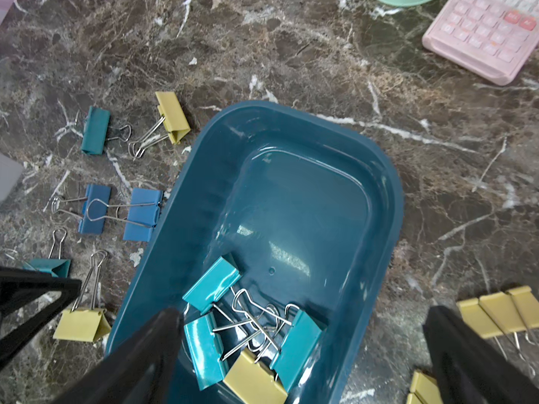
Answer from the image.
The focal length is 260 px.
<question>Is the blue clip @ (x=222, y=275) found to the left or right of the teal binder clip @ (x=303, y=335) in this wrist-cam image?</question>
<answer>Left</answer>
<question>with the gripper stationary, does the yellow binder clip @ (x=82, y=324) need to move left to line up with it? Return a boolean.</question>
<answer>False</answer>
